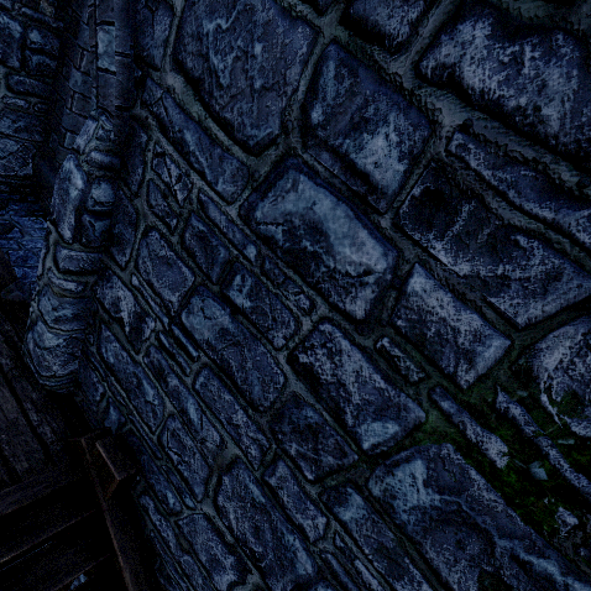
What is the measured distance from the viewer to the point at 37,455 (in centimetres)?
315

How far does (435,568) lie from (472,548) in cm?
23

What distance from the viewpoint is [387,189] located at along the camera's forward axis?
5.48 ft

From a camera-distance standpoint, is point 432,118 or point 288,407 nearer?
point 432,118

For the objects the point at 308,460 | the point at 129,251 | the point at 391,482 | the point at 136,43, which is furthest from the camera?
the point at 129,251

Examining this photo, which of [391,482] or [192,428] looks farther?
[192,428]

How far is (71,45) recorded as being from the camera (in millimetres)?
4666

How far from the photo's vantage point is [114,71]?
246cm

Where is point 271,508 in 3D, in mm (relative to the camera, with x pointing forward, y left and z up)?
(2290, 147, -1298)

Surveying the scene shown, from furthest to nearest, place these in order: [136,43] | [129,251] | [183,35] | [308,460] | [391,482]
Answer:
[129,251] → [136,43] → [183,35] → [308,460] → [391,482]

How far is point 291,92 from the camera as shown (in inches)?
74.1

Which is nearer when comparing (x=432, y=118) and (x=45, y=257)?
(x=432, y=118)

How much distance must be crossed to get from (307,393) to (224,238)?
973 mm

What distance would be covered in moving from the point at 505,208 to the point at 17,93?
566 centimetres

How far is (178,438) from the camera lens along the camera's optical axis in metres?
2.75

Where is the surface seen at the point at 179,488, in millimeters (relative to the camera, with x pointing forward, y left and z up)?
(2831, 869, -1459)

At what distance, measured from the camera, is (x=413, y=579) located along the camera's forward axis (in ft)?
5.87

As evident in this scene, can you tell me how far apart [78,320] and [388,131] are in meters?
2.82

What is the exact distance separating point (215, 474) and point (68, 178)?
2.21 m

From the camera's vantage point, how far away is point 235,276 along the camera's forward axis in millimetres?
2226

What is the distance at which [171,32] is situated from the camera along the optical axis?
7.49ft

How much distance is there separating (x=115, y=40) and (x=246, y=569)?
3401 mm

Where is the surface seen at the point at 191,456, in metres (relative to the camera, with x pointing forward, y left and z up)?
(2.70, 0.74, -1.15)
